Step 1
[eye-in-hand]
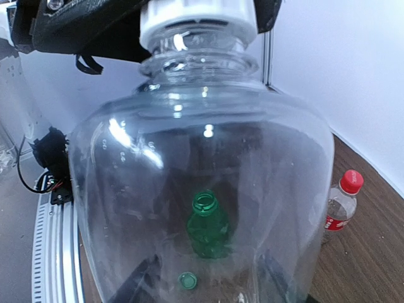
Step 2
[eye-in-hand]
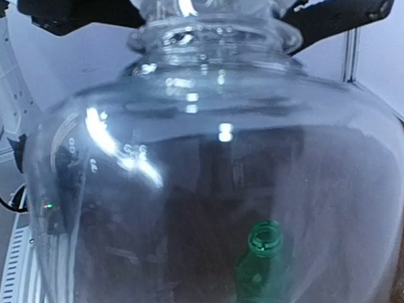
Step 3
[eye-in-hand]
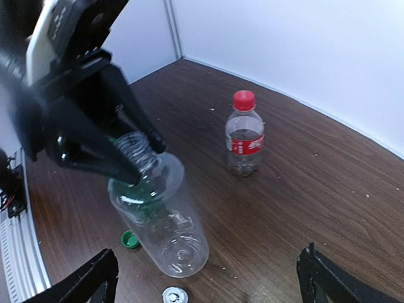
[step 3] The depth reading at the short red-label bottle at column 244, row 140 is 31.8 centimetres.
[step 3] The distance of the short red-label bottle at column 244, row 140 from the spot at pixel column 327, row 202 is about 18.7 centimetres.
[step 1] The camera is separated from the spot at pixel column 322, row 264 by 29.4 centimetres.
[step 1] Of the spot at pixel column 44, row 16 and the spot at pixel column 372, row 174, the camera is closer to the spot at pixel column 44, row 16.
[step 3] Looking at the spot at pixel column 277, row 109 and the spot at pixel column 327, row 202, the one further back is the spot at pixel column 277, row 109.
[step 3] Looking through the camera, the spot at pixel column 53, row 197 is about 41.0 centimetres away.
